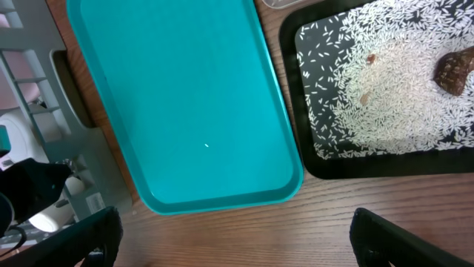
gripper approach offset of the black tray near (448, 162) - 14.4 centimeters
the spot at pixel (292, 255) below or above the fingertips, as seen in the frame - below
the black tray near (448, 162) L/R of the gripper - right
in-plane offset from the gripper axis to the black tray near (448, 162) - right by 22.3 centimeters and down by 6.1 centimeters
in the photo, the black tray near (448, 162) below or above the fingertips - above
